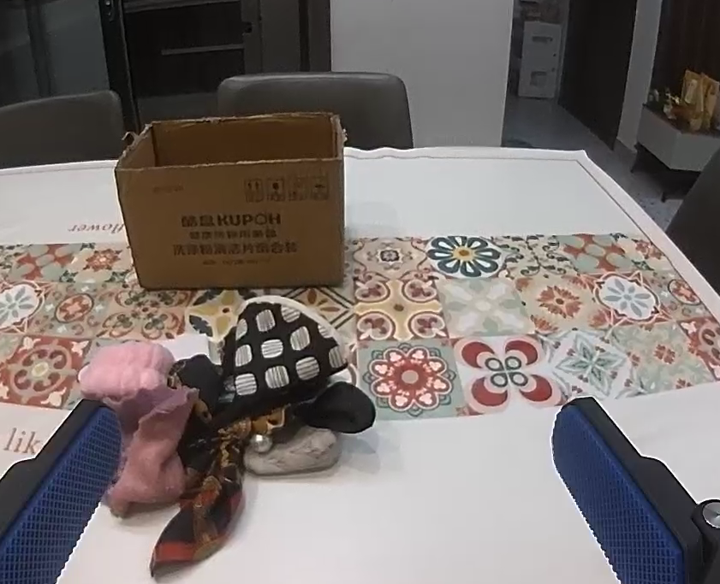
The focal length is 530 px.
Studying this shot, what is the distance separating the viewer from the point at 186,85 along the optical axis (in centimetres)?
337.9

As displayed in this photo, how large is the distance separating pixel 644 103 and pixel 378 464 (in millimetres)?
2741

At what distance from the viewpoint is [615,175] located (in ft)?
8.431

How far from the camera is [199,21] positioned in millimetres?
3144

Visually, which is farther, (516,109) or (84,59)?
(516,109)

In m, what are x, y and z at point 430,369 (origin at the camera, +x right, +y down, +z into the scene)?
(0.065, 0.072, 0.481)

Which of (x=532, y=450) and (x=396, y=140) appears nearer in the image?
(x=532, y=450)

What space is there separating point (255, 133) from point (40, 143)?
59.6 cm

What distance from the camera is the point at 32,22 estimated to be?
147.0 centimetres

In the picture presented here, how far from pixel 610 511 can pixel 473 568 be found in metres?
0.285

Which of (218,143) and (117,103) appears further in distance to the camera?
(117,103)

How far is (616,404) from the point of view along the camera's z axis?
0.440m

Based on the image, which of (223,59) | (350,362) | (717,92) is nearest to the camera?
(350,362)

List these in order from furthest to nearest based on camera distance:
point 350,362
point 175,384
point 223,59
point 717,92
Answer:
point 223,59, point 717,92, point 350,362, point 175,384

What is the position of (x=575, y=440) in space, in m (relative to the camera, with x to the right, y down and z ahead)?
(0.047, 0.033, 0.105)

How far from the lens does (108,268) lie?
0.602m

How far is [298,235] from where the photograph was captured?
53.2 cm

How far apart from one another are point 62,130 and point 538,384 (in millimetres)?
950

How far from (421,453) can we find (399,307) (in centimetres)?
18.4

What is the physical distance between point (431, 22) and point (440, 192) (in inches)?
40.12

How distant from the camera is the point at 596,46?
292.3cm

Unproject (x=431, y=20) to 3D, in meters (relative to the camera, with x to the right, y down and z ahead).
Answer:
(0.232, -0.850, 1.495)

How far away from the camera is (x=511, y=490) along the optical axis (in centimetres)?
37.6
